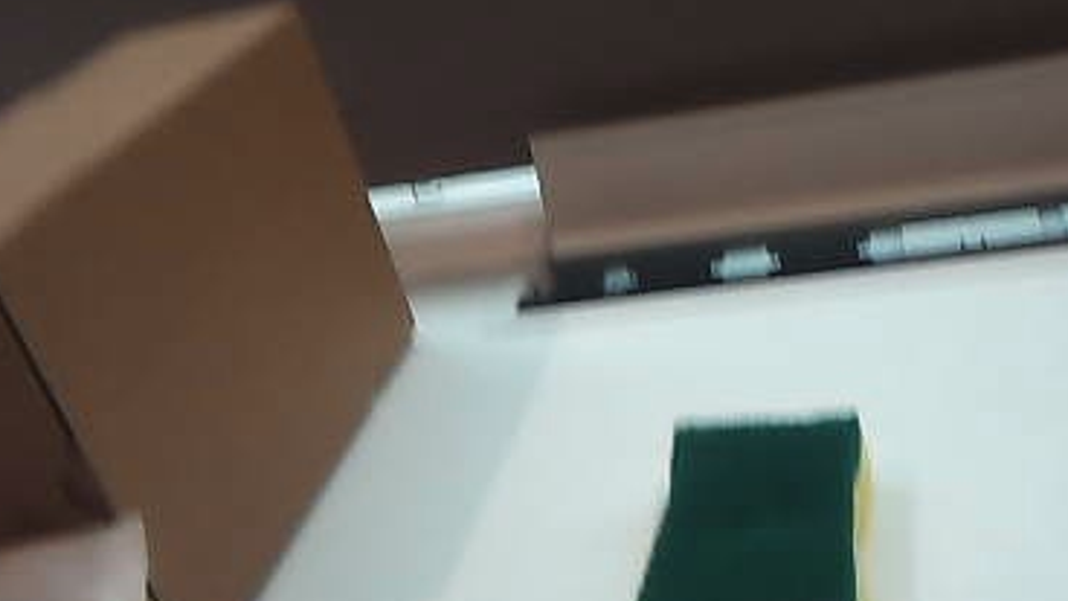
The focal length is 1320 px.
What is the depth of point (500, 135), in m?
0.771
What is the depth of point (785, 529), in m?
0.436
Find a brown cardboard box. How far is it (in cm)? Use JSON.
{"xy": [129, 306], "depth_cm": 45.6}
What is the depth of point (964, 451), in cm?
49.7
